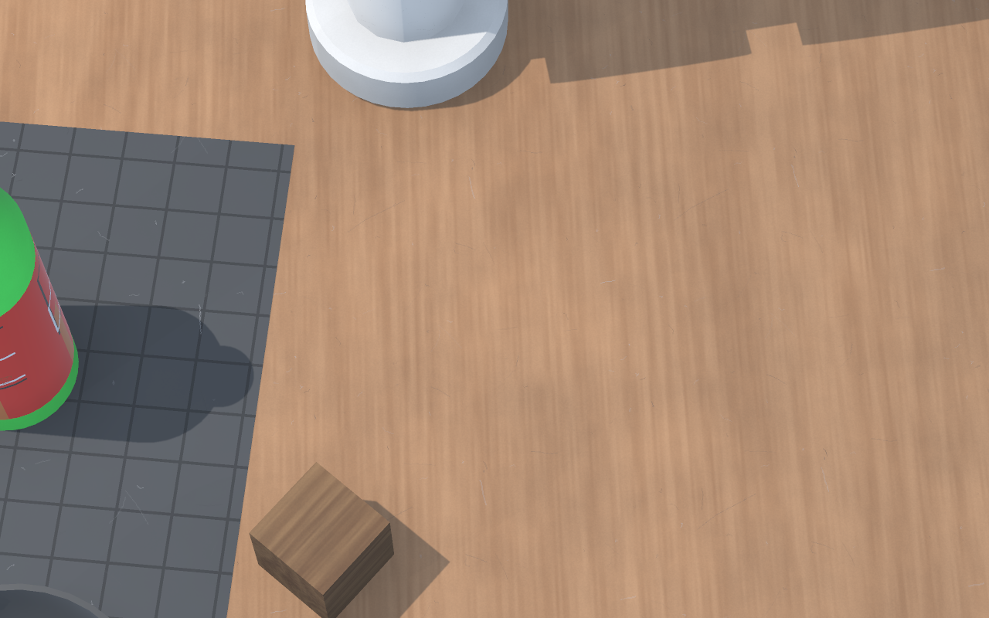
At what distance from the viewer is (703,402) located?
1253 mm

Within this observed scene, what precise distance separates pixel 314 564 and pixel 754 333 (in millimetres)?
265

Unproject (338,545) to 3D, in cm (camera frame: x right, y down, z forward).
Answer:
(-7.4, 11.3, 117.2)

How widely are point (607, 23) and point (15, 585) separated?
17.63 inches

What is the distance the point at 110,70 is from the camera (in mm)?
1335

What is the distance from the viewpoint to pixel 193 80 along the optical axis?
4.371ft

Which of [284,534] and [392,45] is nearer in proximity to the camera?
[284,534]

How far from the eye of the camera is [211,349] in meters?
1.266

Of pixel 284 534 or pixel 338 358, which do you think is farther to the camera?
pixel 338 358

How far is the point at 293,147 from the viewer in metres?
1.315

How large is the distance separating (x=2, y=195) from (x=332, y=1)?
0.255 metres

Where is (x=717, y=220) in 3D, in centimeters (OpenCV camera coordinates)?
(11.8, -4.7, 129.5)

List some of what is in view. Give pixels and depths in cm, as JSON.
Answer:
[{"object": "block", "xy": [322, 542], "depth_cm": 117.3}]

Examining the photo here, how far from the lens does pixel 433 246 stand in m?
1.290

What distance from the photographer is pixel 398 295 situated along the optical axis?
1.279 m

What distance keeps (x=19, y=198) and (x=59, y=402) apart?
12.3 cm

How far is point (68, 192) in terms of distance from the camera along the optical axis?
1304mm
